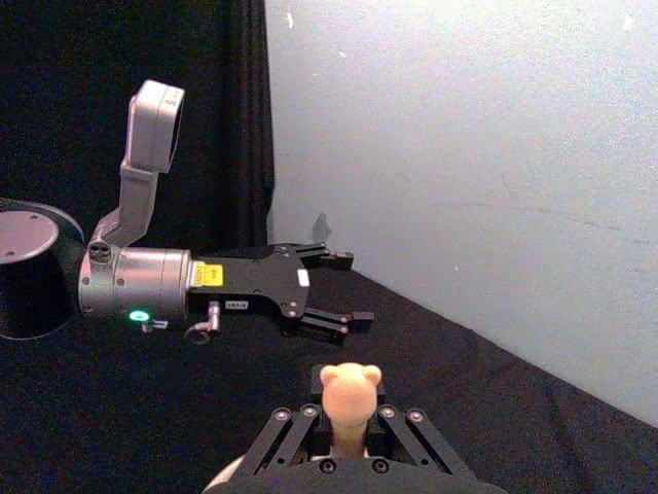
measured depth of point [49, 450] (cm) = 32.1
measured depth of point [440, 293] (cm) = 59.0
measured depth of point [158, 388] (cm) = 40.1
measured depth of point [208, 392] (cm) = 40.0
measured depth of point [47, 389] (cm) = 38.9
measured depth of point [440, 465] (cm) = 11.5
